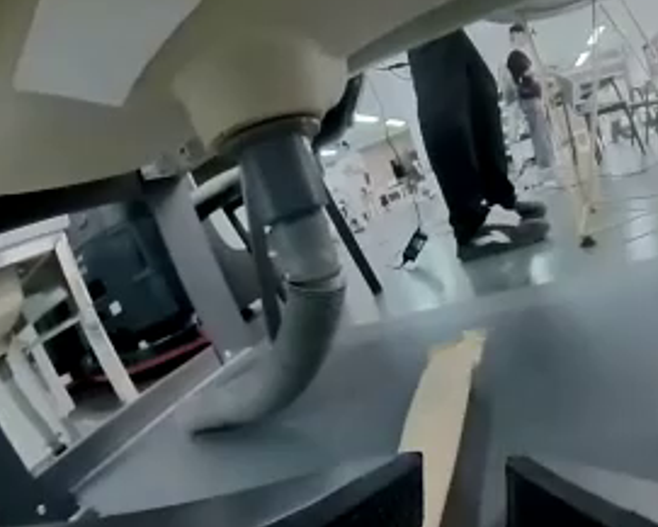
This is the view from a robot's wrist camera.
camera to the drain pipe @ 297,285 distance pls
Its depth is about 20.4 centimetres.
Not the pixel distance, the real one: how far is the spot at pixel 506,270 from the drain pipe @ 297,285?
About 69.2 centimetres, straight-line.
Camera distance of the spot at pixel 642,200?
It's 81.9 centimetres away.
Let me know the depth of the spot at pixel 462,122.
Around 87.2 centimetres.
If I drew a straight line from the spot at pixel 642,200 to the spot at pixel 404,387, how long would it be?
roughly 107.9 centimetres
Tell me: the spot at pixel 404,387 or the spot at pixel 481,122, which is nearer the camera?
The spot at pixel 404,387 is in front.
depth from camera for the spot at pixel 496,6
Around 23.4 centimetres.
The spot at pixel 370,452 or the spot at pixel 506,270: which one is nearer the camera?
The spot at pixel 370,452 is closer to the camera.
